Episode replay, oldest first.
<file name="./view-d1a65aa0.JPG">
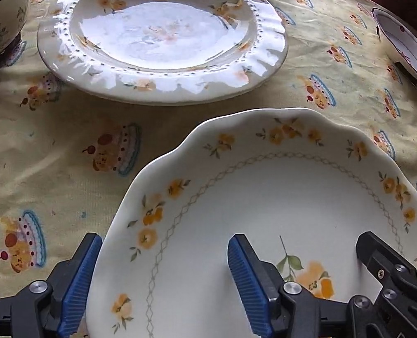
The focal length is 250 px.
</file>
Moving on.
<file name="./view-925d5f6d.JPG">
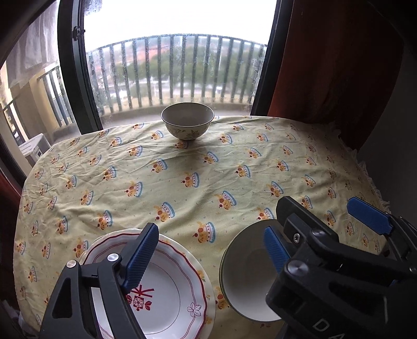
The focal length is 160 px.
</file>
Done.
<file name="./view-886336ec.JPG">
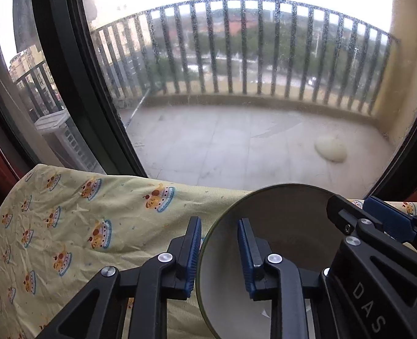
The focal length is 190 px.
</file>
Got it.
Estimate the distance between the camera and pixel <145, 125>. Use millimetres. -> ~439 mm
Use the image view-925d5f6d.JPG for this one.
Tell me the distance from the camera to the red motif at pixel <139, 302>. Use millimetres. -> ~158 mm
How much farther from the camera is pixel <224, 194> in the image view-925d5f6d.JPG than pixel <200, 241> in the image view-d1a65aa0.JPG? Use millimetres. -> 186 mm
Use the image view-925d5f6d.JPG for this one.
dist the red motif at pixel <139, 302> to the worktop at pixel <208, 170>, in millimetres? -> ~283 mm
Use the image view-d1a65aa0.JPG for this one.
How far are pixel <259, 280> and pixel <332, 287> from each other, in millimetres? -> ~81 mm
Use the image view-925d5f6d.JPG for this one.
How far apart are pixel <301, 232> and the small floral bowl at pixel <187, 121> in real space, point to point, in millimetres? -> ~395 mm
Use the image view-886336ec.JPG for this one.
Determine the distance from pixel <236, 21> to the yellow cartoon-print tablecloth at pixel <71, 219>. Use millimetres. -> ~382 mm
